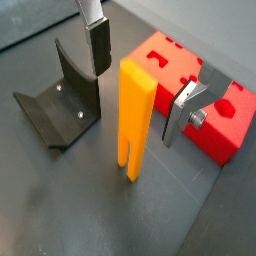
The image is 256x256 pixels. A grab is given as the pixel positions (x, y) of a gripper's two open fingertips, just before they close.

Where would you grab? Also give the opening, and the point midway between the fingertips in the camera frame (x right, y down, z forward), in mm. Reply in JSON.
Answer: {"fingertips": [[113, 76], [161, 138]], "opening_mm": 79, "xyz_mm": [10, -19, 163]}

